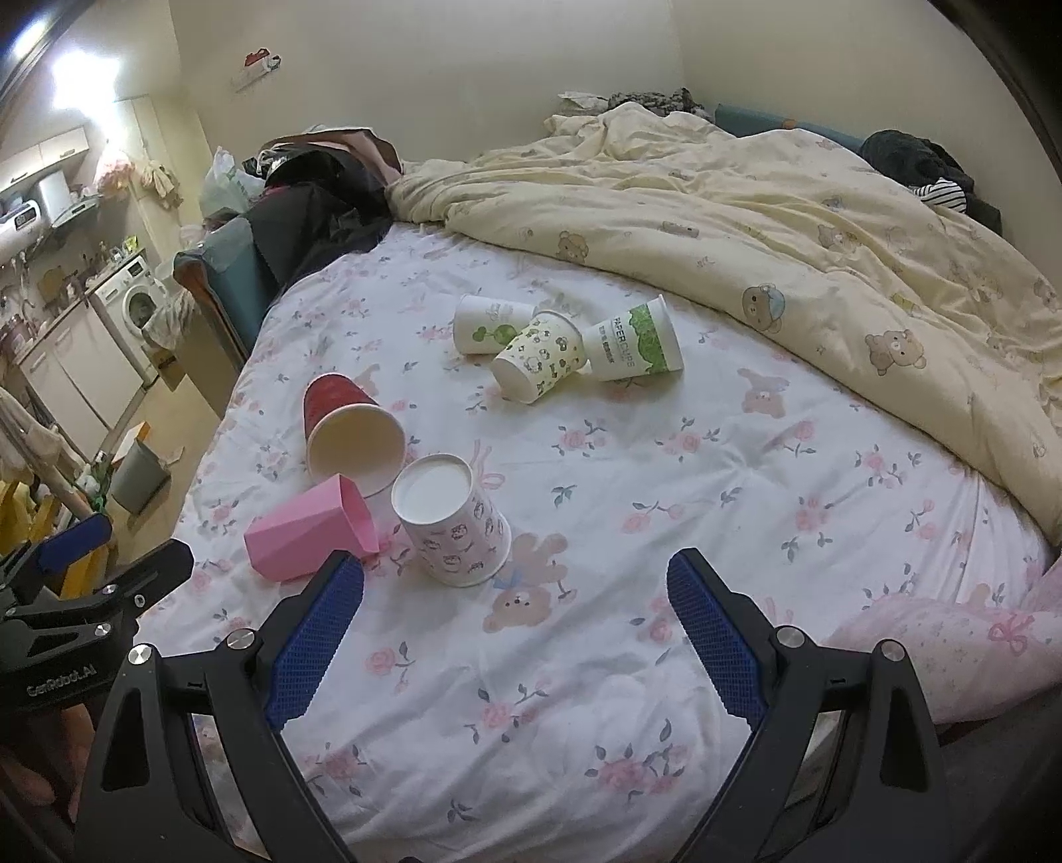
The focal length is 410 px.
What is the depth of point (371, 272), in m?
0.67
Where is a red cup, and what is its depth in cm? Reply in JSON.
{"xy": [349, 442], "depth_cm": 30.8}
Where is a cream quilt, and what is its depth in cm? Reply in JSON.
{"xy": [797, 213], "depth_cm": 43.4}
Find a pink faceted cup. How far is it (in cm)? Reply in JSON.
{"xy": [306, 532], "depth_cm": 25.6}
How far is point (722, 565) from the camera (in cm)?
23.3
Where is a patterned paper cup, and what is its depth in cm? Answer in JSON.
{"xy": [455, 522], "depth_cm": 22.8}
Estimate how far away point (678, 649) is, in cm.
20.8
